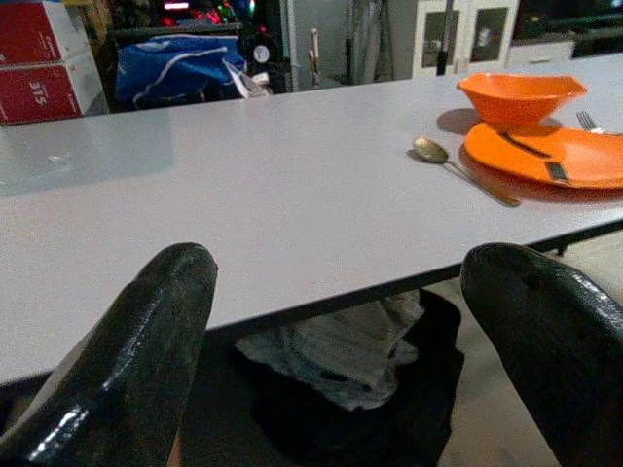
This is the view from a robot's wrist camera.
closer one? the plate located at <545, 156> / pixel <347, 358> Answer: Between the plate located at <545, 156> and pixel <347, 358>, the one that comes first in depth is the plate located at <545, 156>.
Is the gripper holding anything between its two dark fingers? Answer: No, nothing is held.
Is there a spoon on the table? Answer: Yes, a spoon is lying on the table on the right side.
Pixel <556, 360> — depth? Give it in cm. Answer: Judging by eye, pixel <556, 360> is 6.9 cm from the camera.
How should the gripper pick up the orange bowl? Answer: Pinch its rim gently and keep it level.
